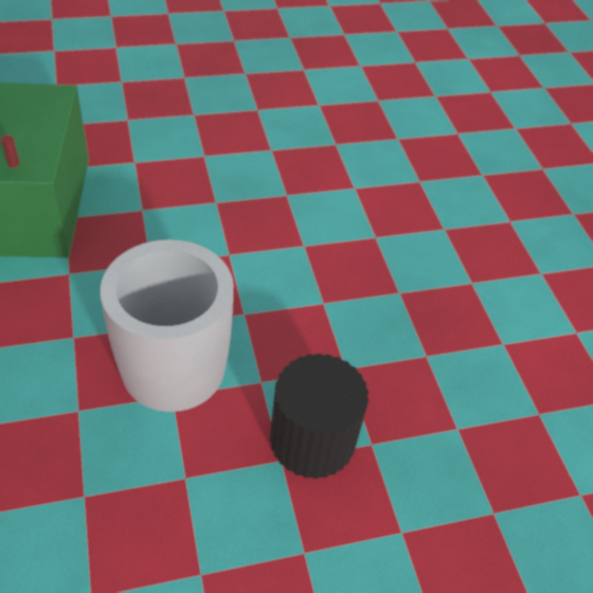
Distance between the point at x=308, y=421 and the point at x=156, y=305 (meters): 0.075 m
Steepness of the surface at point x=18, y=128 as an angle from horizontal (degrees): 0 degrees
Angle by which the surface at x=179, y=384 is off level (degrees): 86 degrees
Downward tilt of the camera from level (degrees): 49 degrees
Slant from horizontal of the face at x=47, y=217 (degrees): 90 degrees
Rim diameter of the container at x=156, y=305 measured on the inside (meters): 0.032 m
